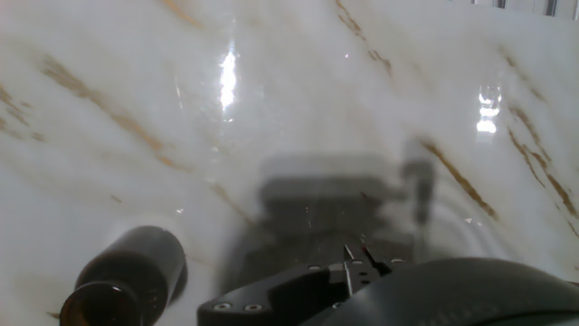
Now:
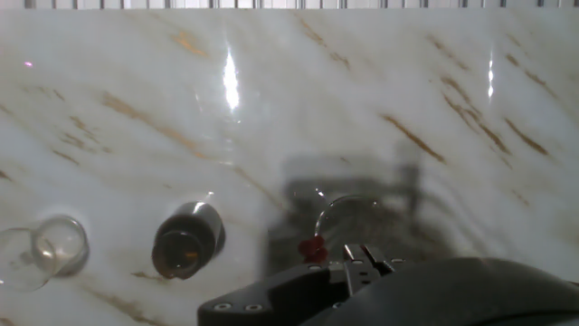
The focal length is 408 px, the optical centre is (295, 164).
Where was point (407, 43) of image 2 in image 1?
[471, 52]
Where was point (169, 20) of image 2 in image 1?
out of view
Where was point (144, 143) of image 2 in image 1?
[92, 134]
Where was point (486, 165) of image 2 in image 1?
[547, 228]
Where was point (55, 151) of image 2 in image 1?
out of view
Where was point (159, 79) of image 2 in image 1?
[127, 48]
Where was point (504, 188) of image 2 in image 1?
[565, 262]
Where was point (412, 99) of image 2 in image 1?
[467, 128]
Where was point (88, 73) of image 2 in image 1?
[27, 25]
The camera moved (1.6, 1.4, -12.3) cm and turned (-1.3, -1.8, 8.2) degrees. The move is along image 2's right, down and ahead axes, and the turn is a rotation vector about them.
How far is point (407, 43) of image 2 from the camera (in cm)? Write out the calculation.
Match in image 1: (471, 52)
Lens distortion: small
With the camera's turn undone = (471, 52) rotated by (1.3, 1.8, -8.2) degrees = (469, 15)
Shift in x = 469 - 407 = 62 px
Pixels from centre = 469 - 295 = 174 px
Depth = (focal length · move right - pixels from centre · move ahead) / shift = (408 · 1.6 - 174 · (-12.3)) / 62 = (652.8 - (-2140.2)) / 62 = 2793 / 62 = 45.0 cm
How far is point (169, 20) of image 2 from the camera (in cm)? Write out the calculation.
Match in image 1: out of view, so can't triangulate
Depth ≈ 42.5 cm
